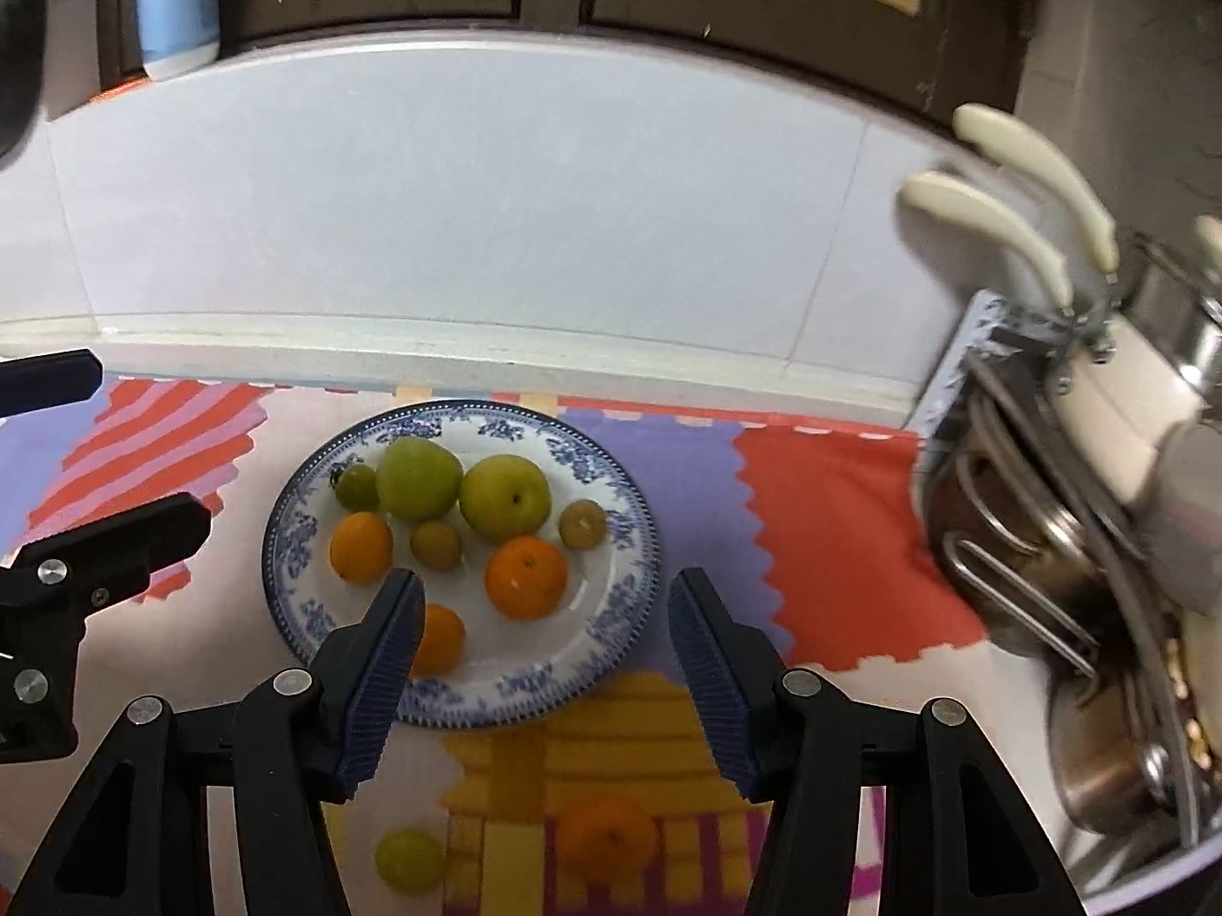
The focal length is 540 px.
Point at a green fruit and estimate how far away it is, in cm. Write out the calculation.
Location: (506, 502)
Edge pixels: (460, 509), (547, 485)
Size in the image = sqrt((547 - 460)**2 + (509 - 485)**2) = 90 px
Actual size ~ 4.8 cm
Distance from the camera = focal length * actual size / size in the image = 540 * 4.8 / 90 = 28.8 cm
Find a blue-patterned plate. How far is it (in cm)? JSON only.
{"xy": [521, 670], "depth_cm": 23.6}
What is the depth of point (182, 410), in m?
0.350
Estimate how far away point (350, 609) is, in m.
0.254
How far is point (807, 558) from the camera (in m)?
0.305
